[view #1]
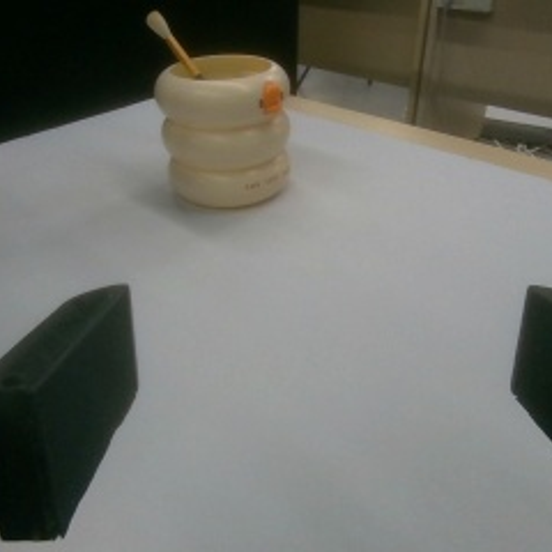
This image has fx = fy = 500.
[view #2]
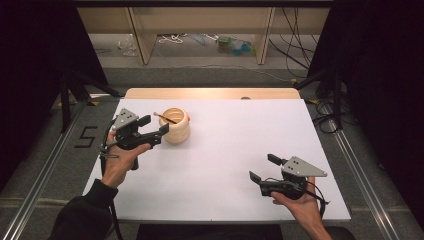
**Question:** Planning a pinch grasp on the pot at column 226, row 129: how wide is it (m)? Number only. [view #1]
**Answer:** 0.095

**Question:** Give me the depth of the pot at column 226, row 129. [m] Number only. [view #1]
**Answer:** 0.362

